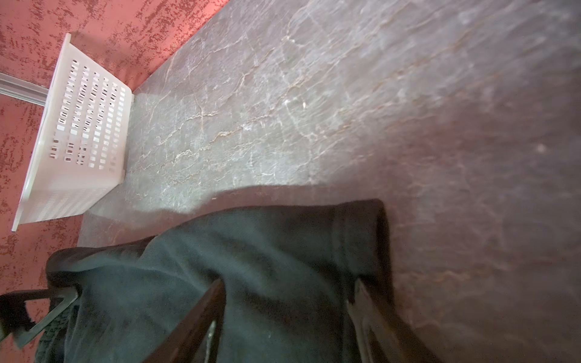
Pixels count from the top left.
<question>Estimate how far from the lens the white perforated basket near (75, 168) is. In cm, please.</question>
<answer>31.4 cm.</answer>
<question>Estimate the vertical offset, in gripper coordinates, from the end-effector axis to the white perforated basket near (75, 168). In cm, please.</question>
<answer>4.4 cm down.</answer>
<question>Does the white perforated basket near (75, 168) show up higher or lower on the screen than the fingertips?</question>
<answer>Higher.</answer>
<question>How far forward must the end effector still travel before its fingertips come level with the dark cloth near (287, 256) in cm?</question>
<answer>2.3 cm.</answer>
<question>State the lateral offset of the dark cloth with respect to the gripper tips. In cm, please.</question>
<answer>0.2 cm right.</answer>
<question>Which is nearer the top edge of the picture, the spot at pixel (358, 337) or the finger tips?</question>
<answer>The finger tips.</answer>
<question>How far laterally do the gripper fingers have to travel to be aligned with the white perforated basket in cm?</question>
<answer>32.1 cm left.</answer>
